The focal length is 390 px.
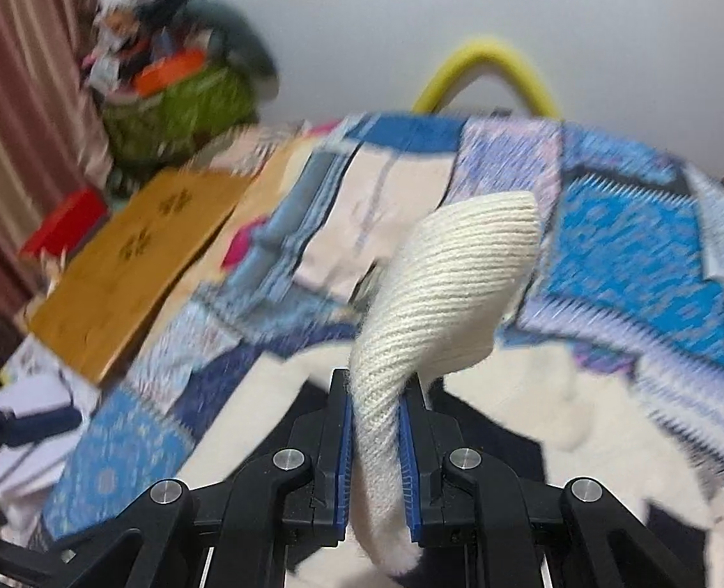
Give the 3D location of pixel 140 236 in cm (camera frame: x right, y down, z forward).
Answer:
(-44.2, -11.2, 68.9)

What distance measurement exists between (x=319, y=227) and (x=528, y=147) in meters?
0.35

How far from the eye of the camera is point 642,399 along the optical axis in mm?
261

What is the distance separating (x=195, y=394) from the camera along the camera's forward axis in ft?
1.26

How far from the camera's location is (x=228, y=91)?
1382mm

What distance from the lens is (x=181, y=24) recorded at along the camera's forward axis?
3.607 feet

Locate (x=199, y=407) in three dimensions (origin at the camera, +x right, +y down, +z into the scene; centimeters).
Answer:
(-16.7, 11.6, 36.6)

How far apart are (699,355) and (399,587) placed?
0.37 m

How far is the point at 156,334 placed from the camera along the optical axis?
0.43 meters

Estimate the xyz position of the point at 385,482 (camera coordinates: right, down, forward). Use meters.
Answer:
(0.006, 0.053, 0.101)

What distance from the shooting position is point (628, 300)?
0.34 metres

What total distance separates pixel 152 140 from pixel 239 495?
5.357ft

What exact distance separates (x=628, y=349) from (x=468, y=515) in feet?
1.05

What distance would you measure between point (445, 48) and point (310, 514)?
142.0 centimetres

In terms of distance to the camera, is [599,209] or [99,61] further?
[99,61]

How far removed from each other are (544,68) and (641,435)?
4.127 ft

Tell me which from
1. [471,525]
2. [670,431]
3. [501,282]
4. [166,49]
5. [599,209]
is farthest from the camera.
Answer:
[166,49]

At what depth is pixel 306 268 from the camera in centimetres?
52.6

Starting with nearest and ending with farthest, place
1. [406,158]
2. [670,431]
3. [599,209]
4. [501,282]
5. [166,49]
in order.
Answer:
[501,282] → [670,431] → [599,209] → [406,158] → [166,49]

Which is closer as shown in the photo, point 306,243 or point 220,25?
point 306,243

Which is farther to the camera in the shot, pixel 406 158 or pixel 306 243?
pixel 406 158

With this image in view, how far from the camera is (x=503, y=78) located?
3.744ft

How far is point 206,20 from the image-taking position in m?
1.11
